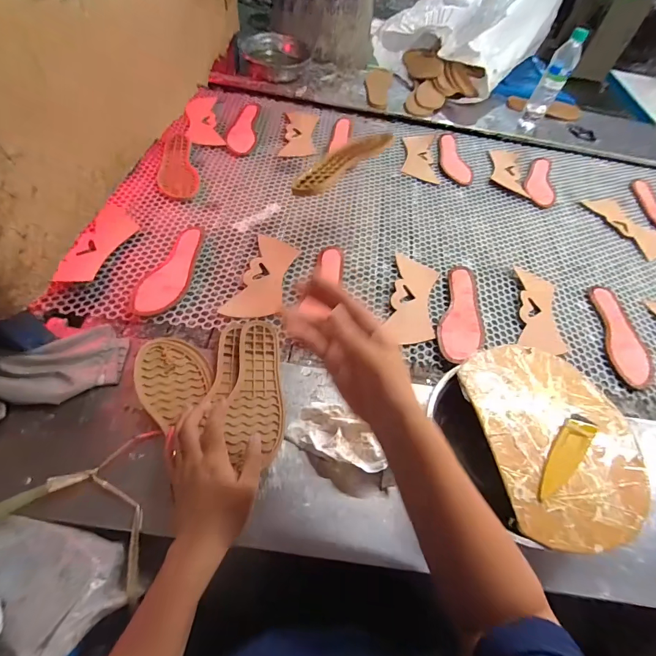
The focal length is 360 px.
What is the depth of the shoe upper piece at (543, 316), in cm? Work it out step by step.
Opposite edges: (514, 268), (565, 353)
True size ≈ 18.7 cm
Size in pixels = √((565 - 514)² + (353 - 268)²) = 99 px
Depth = focal length · true size / size in pixels = 360 · 18.7 / 99 = 68.0 cm
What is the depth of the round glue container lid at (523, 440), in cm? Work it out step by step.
Opposite edges: (515, 345), (599, 553)
True size ≈ 27.5 cm
Size in pixels = √((599 - 515)² + (553 - 345)²) = 224 px
Depth = focal length · true size / size in pixels = 360 · 27.5 / 224 = 44.2 cm
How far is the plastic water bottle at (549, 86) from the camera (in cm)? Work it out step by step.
Opposite edges: (584, 28), (522, 130)
True size ≈ 32.2 cm
Size in pixels = √((584 - 522)² + (130 - 28)²) = 119 px
Depth = focal length · true size / size in pixels = 360 · 32.2 / 119 = 97.4 cm
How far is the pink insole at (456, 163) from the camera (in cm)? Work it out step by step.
Opposite edges: (440, 136), (466, 186)
True size ≈ 14.6 cm
Size in pixels = √((466 - 440)² + (186 - 136)²) = 56 px
Depth = focal length · true size / size in pixels = 360 · 14.6 / 56 = 93.9 cm
